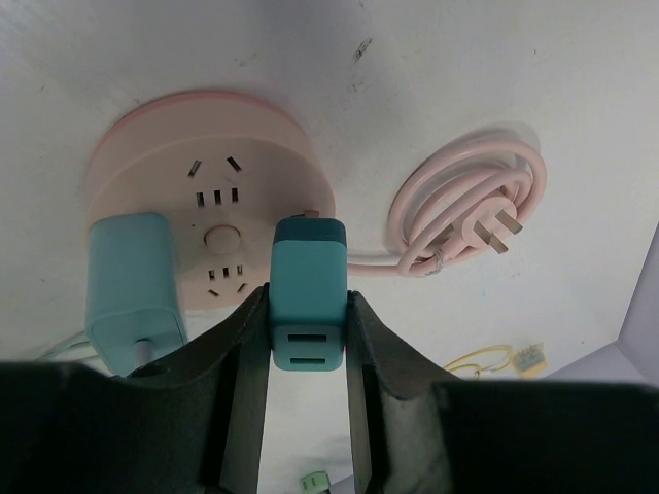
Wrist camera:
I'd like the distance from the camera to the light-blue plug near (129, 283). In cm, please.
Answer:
Depth: 12.4 cm.
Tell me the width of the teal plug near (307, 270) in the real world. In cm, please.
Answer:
Probably around 2.5 cm.
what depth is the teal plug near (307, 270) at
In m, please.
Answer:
Close to 0.134 m.
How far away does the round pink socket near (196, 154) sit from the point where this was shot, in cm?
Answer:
The depth is 13.4 cm.
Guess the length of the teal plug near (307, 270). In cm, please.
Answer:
close to 5.5 cm
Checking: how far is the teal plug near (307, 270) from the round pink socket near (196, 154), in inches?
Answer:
~2.1 in
